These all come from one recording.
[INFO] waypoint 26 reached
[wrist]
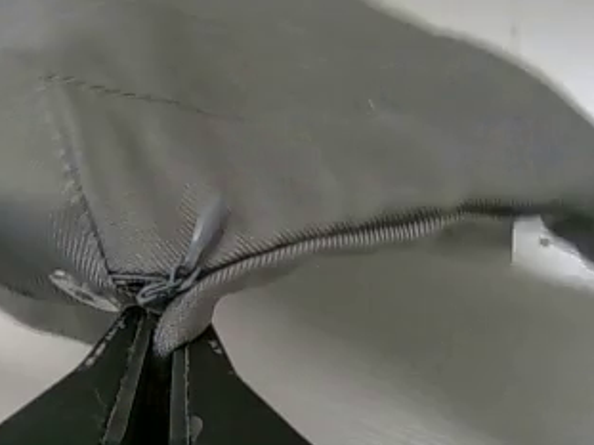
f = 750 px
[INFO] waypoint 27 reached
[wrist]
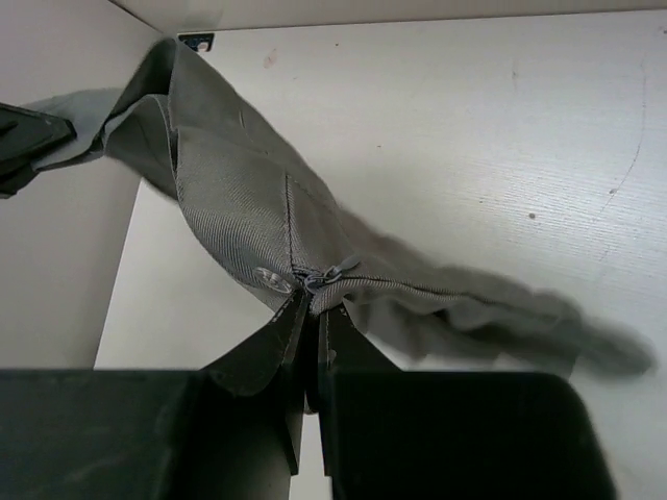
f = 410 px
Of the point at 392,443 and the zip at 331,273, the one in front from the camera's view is the point at 392,443.
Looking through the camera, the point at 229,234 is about 15.8 cm away.
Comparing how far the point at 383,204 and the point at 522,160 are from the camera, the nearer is the point at 522,160.
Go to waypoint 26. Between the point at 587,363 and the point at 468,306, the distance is 7.9 cm.
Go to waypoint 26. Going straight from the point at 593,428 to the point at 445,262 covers 13.9 cm.
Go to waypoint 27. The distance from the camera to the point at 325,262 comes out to 14.5 cm.
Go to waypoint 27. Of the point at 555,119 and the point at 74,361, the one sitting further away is the point at 74,361.
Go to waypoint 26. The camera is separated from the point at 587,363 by 48.3 cm.
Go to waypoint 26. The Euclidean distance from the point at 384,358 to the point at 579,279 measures 13.4 cm.
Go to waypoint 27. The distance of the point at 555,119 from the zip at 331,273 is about 40.3 cm.
